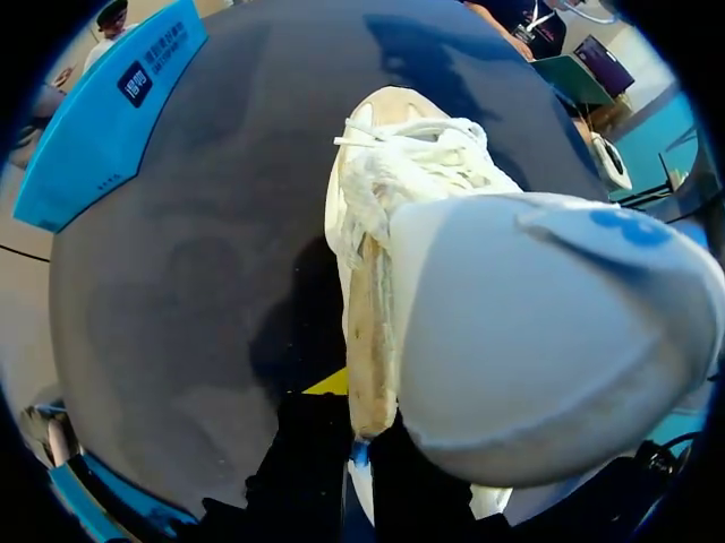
What distance separates pixel (253,182) from the camera (centimeters)? No need to be exact. Say it as you would aloud. seventeen centimetres
Tell me the distance from the camera to pixel (242,205). (in centimeters) No need to be exact. Say it as you would aloud. seventeen centimetres
What is the Euclidean distance between pixel (162,330) and pixel (247,322) (centimeters)? No need to be exact. Say it as you would aloud. nine centimetres
Looking at this photo, would you say pixel (186,344) is nearer to the camera than pixel (262,122)? Answer yes or no. yes
